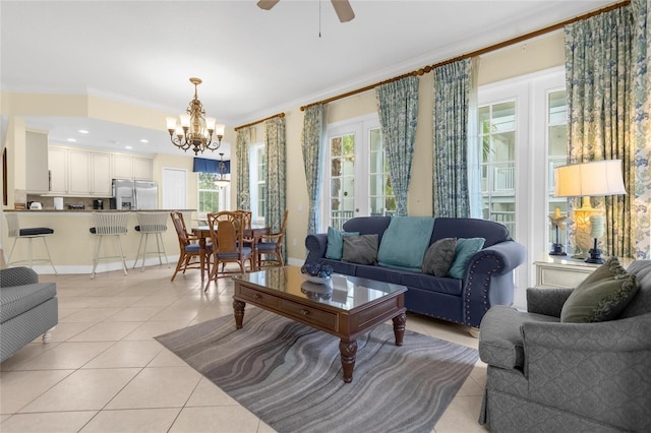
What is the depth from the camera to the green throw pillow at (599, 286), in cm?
136.5
